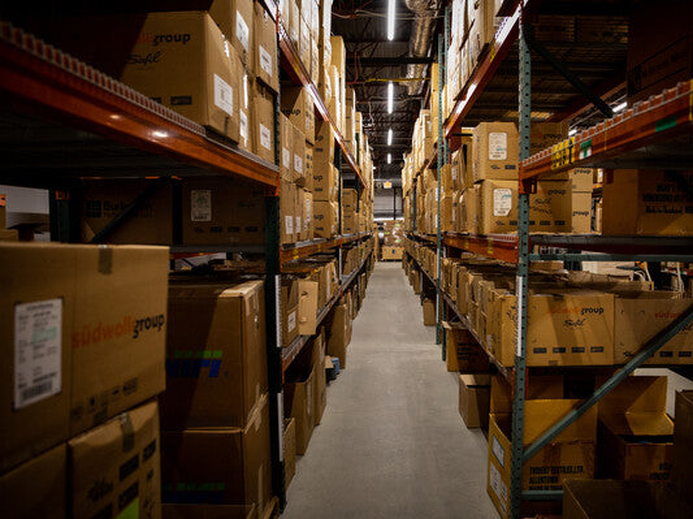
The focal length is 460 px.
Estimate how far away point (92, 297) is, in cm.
95.7
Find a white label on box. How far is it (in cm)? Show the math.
Pixel: (37, 351)
Opposite edges: (33, 402), (42, 301)
Apparent span = √((42 − 33)² + (402 − 301)²) = 101 px
True span ≈ 18.6 cm
Depth = focal length × true span ÷ apparent span = 460 × 18.6 ÷ 101 = 84.7 cm
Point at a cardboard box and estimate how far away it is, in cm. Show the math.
Pixel: (213, 355)
Opposite edges: (204, 425), (224, 285)
Apparent span = √((224 − 204)² + (425 − 285)²) = 141 px
True span ≈ 48.8 cm
Depth = focal length × true span ÷ apparent span = 460 × 48.8 ÷ 141 = 159.2 cm
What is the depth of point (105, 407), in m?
0.989
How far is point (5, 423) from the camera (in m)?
0.794
